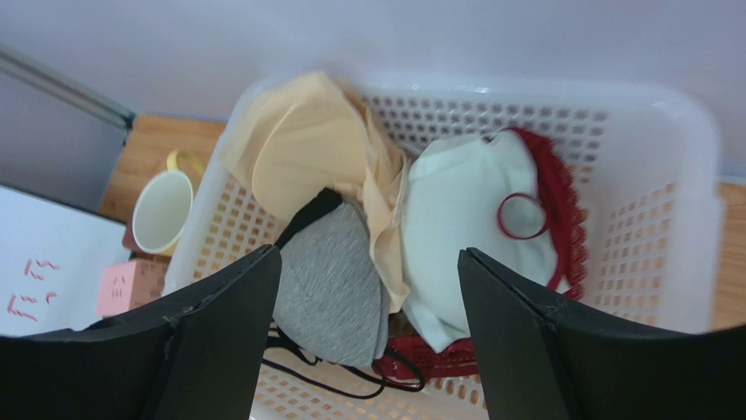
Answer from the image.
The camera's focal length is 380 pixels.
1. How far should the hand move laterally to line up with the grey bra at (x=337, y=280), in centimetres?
Left: 2.2 cm.
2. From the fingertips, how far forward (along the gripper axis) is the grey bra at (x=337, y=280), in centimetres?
5.7 cm.
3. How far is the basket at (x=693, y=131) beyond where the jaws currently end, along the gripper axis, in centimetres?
7.7 cm.
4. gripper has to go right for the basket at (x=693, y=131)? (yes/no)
Yes.
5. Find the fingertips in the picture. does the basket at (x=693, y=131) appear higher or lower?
Higher.
